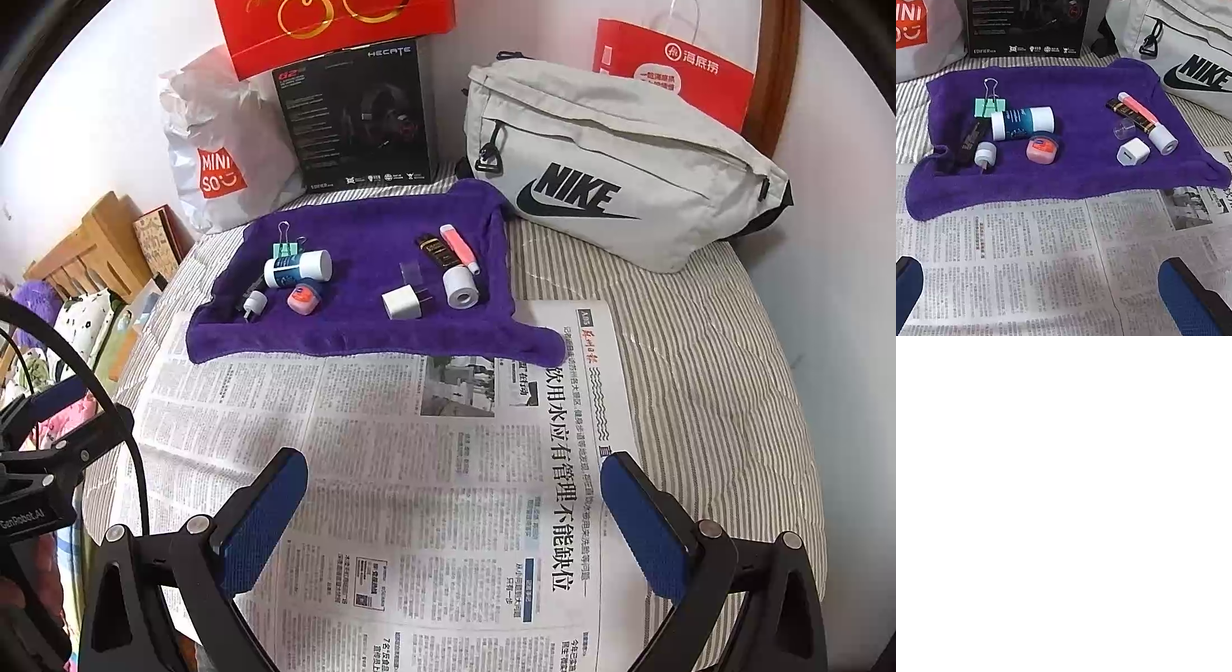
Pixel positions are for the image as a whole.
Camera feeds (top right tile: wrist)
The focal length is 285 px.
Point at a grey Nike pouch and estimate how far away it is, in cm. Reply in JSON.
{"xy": [1206, 61], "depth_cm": 38.7}
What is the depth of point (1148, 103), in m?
0.42
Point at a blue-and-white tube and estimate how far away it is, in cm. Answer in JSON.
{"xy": [1022, 121], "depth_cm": 33.5}
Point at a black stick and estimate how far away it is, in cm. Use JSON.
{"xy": [971, 142], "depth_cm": 33.7}
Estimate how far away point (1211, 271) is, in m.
0.26
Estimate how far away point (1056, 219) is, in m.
0.30
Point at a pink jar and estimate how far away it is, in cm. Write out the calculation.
Pixel: (1042, 149)
Endpoints: (1027, 146), (1056, 154)
Size in the image = sqrt((1056 - 1027)**2 + (154 - 146)**2) = 30 px
Physical size ~ 3.5 cm
Depth = focal length * physical size / size in the image = 285 * 3.5 / 30 = 33.2 cm
